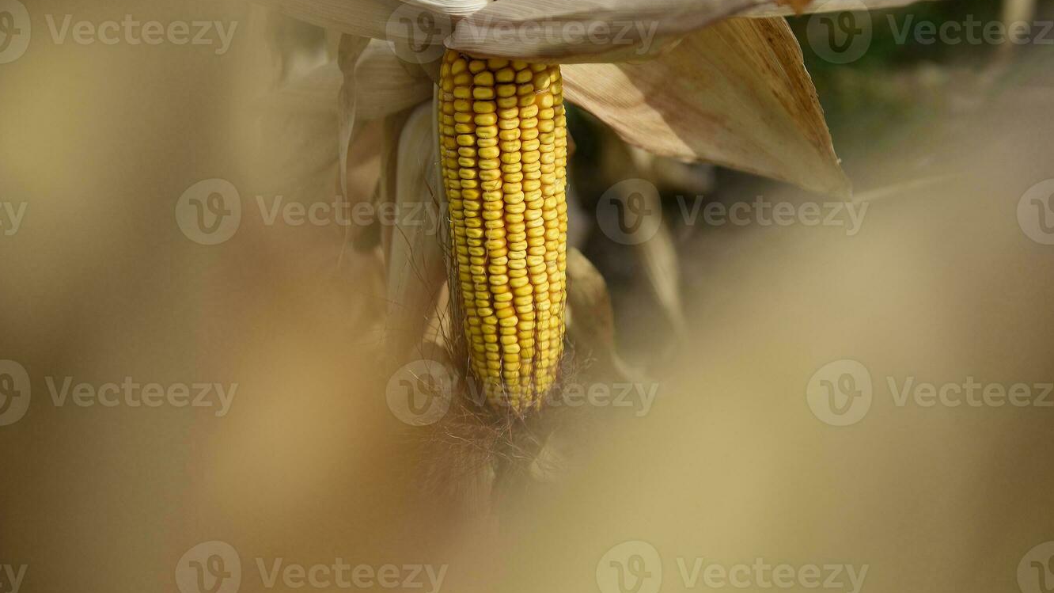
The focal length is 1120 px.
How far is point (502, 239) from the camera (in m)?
0.444
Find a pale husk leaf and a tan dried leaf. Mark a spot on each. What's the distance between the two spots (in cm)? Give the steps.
Pale husk leaf: at (627, 10), depth ~ 38.6 cm
Tan dried leaf: at (721, 103), depth ~ 49.1 cm
Offset in the image plane ~ 5.8 cm
Depth offset = 49.1 - 38.6 = 10.5 cm
Straight-line distance = sqrt(offset in the image plane**2 + depth offset**2) = sqrt(5.8**2 + 10.5**2) = 12.0 cm
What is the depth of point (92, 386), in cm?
30.3
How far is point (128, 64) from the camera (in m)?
0.296
